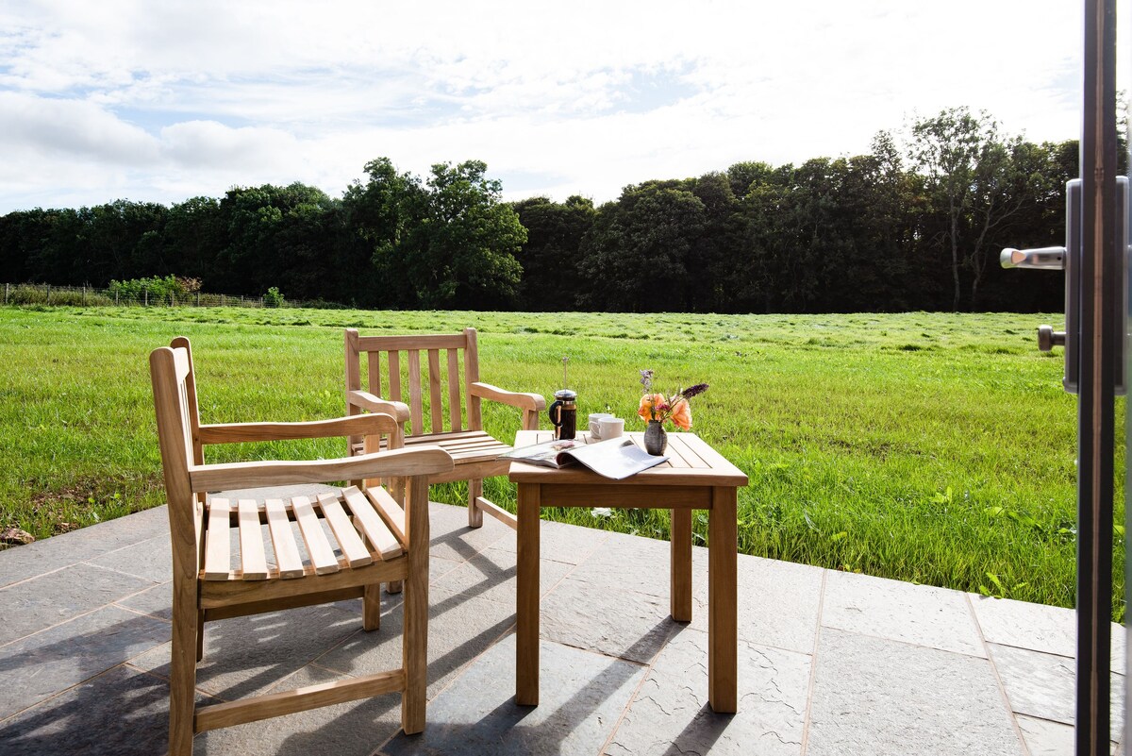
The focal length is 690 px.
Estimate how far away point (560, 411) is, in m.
2.46
